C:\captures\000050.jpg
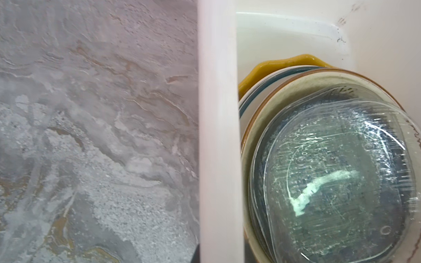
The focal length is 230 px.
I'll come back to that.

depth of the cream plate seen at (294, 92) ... 183 mm
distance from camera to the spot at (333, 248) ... 182 mm
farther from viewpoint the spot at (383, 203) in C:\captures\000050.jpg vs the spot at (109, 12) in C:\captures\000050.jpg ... the spot at (109, 12) in C:\captures\000050.jpg
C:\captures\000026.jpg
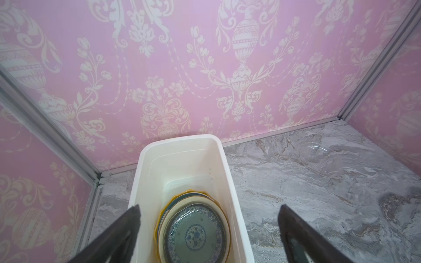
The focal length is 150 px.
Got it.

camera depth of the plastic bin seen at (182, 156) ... 482 mm
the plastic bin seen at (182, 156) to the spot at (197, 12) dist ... 377 mm
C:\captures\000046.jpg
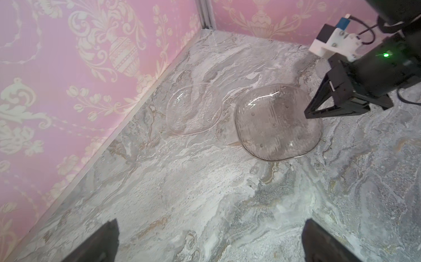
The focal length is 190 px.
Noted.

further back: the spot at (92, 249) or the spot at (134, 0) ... the spot at (134, 0)
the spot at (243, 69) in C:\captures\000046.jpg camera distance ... 513 mm
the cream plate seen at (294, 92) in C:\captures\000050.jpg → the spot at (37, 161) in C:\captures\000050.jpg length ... 240 mm
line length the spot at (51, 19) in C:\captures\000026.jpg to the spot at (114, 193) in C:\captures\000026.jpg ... 478 mm
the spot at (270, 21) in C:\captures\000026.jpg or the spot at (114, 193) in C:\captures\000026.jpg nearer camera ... the spot at (270, 21) in C:\captures\000026.jpg
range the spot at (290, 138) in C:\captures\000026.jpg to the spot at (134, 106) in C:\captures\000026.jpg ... 643 mm
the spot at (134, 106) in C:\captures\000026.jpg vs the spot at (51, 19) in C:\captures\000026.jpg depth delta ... 164 mm
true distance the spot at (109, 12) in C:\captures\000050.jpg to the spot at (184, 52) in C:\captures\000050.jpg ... 90 mm
